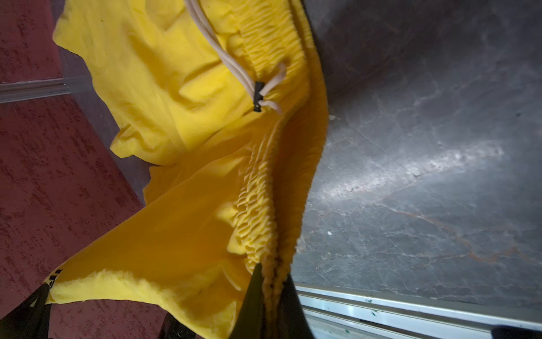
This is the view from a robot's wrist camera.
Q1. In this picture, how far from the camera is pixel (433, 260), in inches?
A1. 6.4

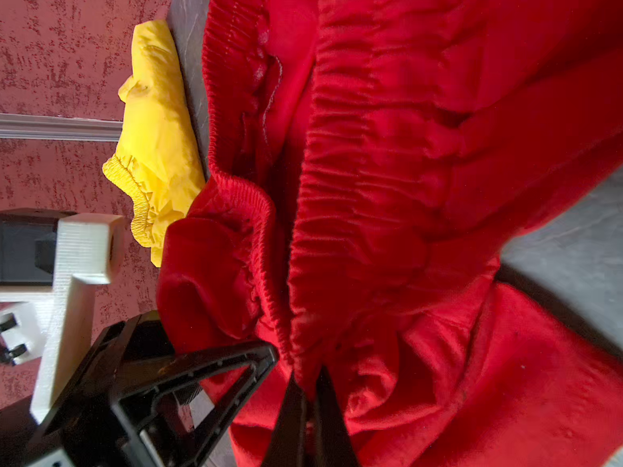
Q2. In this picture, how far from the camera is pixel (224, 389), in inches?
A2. 6.4

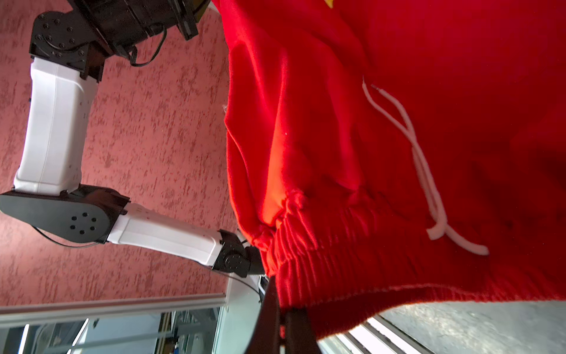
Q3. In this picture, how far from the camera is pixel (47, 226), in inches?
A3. 11.3

